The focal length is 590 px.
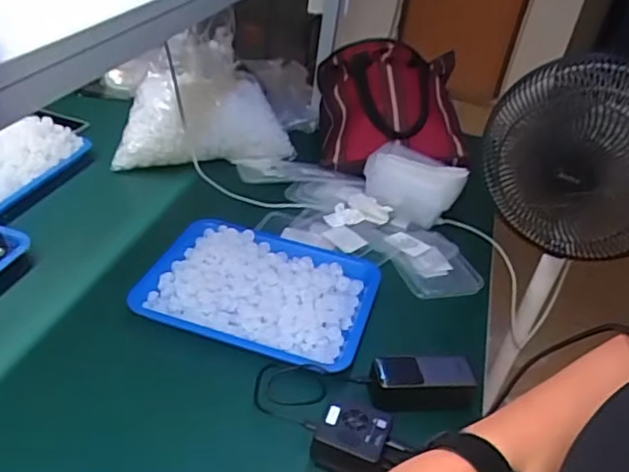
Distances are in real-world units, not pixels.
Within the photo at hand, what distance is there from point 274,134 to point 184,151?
18.3 cm

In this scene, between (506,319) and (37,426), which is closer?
(37,426)

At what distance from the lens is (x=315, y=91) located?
130.7cm

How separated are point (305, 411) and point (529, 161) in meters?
0.483

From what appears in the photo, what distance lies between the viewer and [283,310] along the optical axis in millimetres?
837

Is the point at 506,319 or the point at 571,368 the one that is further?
the point at 506,319

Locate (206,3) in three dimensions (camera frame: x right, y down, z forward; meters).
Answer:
(-0.134, -0.287, 0.728)

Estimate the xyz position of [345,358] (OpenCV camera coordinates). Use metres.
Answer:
(0.041, 0.165, 0.789)

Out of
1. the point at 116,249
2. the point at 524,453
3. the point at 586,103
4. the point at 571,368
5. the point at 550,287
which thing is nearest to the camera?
the point at 524,453

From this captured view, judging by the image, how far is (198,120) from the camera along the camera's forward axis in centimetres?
105.6

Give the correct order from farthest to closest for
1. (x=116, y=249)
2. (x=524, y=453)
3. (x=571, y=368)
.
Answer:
(x=116, y=249), (x=571, y=368), (x=524, y=453)

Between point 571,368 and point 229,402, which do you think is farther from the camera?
point 229,402

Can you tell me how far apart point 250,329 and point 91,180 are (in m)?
0.455

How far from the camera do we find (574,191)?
84.8cm

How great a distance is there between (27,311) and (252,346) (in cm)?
34.9

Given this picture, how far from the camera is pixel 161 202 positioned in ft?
3.425

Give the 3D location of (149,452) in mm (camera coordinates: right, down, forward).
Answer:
(-210, 276, 724)

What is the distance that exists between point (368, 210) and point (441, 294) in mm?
207

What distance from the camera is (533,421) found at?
37.5cm

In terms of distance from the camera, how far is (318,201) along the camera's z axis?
42.73 inches

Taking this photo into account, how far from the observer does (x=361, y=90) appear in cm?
121.2

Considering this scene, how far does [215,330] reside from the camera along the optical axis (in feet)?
2.571

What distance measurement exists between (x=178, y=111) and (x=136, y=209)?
18.8 centimetres
